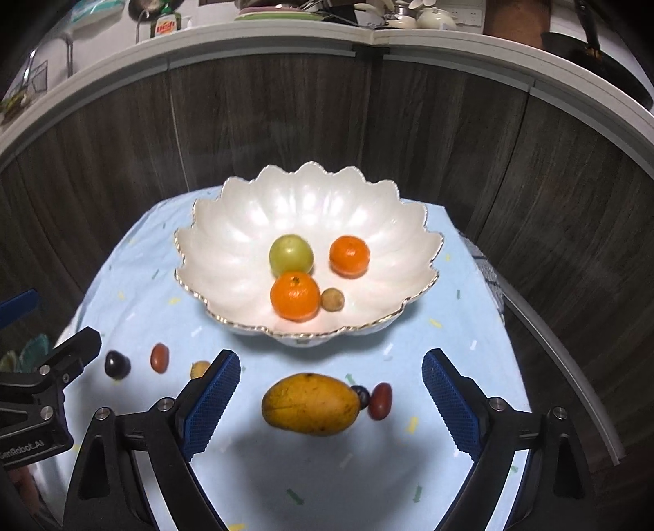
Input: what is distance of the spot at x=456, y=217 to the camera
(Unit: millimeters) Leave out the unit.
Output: 433
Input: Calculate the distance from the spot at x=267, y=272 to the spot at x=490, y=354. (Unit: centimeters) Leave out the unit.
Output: 26.9
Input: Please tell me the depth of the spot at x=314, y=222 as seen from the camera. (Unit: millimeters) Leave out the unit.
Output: 355
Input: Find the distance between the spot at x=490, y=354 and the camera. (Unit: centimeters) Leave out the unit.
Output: 22.3
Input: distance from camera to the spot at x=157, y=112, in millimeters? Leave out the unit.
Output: 309
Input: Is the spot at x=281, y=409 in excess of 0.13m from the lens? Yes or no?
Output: yes
